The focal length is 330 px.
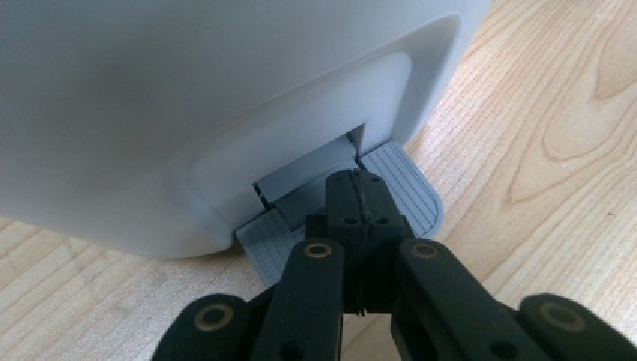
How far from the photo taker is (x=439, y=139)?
0.457 feet

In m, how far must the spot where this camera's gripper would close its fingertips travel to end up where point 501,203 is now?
0.06

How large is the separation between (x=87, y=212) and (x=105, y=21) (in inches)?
1.73

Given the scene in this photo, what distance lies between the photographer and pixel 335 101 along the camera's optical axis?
0.273 ft

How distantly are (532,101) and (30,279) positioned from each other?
0.22 meters

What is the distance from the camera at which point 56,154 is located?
0.168 feet

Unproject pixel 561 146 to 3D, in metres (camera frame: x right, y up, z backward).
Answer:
(0.102, 0.014, -0.136)

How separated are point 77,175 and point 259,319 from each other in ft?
0.14

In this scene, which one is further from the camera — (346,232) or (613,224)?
(613,224)

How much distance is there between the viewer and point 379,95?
0.09 metres

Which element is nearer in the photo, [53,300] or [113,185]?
[113,185]

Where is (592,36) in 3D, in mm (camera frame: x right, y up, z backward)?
(136, 72, -161)

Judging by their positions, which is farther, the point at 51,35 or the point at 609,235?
the point at 609,235

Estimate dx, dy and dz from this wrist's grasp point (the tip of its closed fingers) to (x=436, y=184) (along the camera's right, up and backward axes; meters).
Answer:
(0.038, 0.006, -0.017)

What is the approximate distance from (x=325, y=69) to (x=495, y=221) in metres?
0.10

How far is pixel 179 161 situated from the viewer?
0.07 metres

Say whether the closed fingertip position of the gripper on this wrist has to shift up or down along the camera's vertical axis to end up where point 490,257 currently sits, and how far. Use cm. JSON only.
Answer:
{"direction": "down", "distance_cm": 2.1}

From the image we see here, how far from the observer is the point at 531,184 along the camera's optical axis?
0.426 ft

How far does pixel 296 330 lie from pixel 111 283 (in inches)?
3.98

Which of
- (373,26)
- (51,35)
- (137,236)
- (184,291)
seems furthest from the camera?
(184,291)

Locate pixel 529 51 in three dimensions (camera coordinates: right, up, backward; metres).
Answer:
(0.103, 0.063, -0.158)

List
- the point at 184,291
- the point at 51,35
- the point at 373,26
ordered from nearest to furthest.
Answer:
the point at 51,35
the point at 373,26
the point at 184,291

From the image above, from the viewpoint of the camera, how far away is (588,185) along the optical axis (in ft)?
0.42

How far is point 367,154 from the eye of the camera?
0.347 feet

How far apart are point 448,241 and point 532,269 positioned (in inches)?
1.21

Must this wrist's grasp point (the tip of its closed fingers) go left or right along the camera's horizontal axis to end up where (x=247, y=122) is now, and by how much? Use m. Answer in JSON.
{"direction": "left", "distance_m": 0.025}

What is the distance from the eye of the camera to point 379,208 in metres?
0.08
